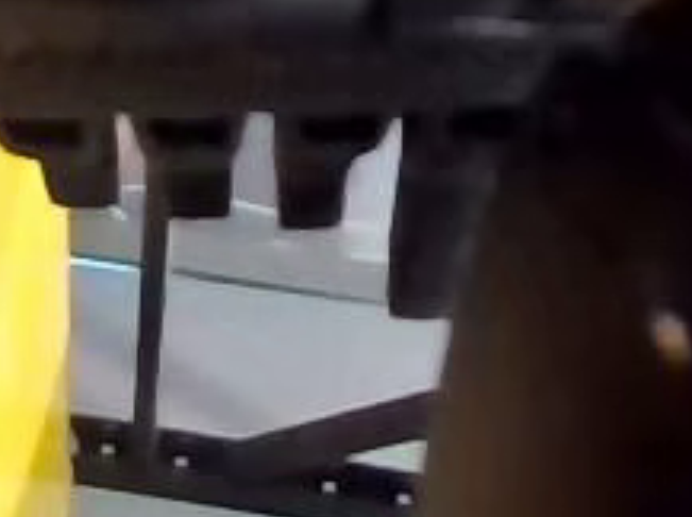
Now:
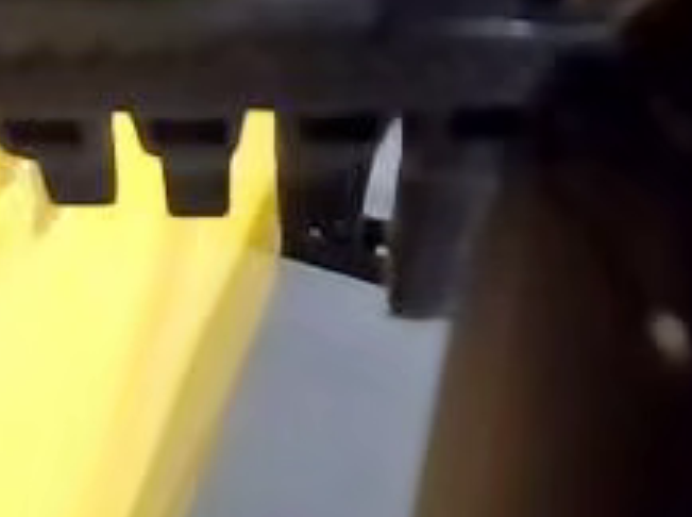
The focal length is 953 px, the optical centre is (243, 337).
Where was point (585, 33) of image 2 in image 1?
on the gripper
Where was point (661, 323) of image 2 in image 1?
on the gripper
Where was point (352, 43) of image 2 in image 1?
on the gripper
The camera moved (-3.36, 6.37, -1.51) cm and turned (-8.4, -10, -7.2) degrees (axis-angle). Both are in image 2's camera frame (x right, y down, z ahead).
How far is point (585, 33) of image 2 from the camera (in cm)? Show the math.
Match in image 1: it moves with the camera, so can't triangulate
Depth: about 5.3 cm
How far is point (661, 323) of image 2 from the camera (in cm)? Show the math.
Match in image 1: it moves with the camera, so can't triangulate
Depth: about 4.6 cm
